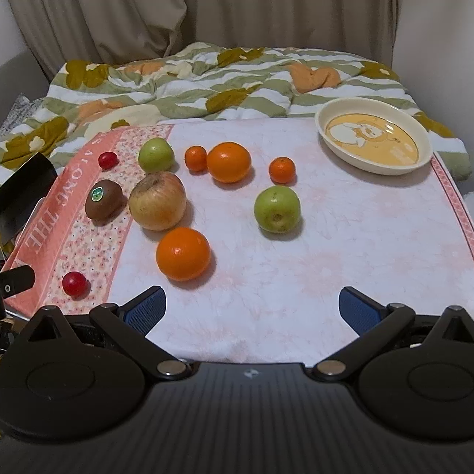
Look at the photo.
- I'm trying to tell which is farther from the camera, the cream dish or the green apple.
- The cream dish
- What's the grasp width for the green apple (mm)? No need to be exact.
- 51 mm
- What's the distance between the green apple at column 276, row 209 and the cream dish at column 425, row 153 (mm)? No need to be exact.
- 279 mm
